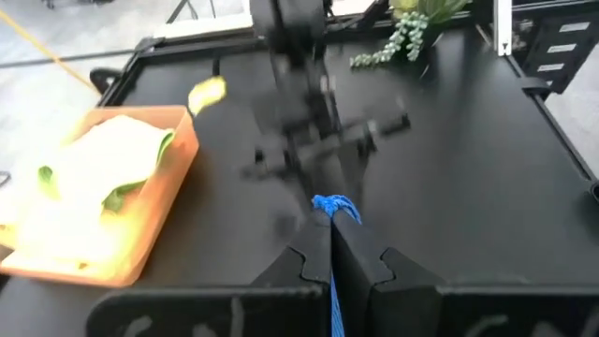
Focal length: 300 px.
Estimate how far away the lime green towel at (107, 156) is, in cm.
39.4
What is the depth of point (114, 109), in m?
0.47
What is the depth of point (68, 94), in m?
2.44
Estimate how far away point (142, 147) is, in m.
0.40
